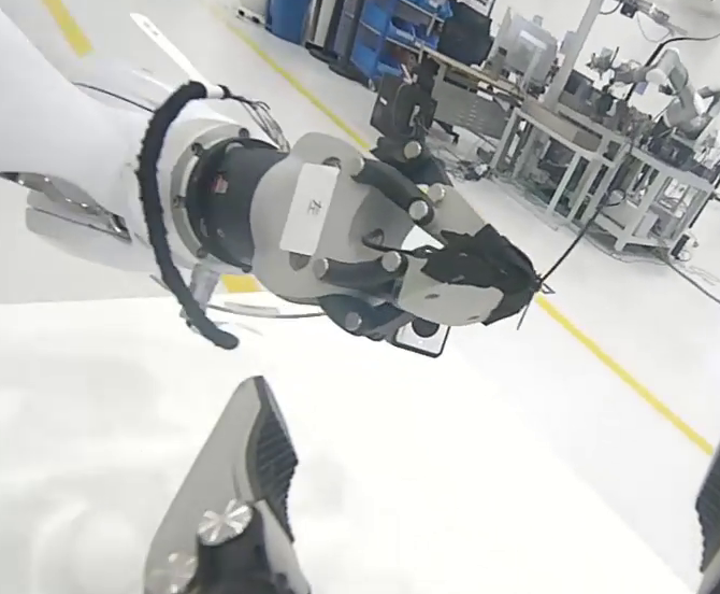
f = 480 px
The z-distance from the camera to the spot at pixel <520, 235> is one hundred twenty-five inches.
Of the two, the spot at pixel <330, 458> and the spot at pixel <662, 311>, the one nearest the camera is the spot at pixel <330, 458>.
The camera sees the spot at pixel <577, 356> at a depth of eighty-three inches.
A straight line from the spot at pixel <577, 356> to the spot at pixel <330, 458> would be seventy-eight inches long.
The distance from the camera to the spot at pixel <229, 269> is eleven inches.
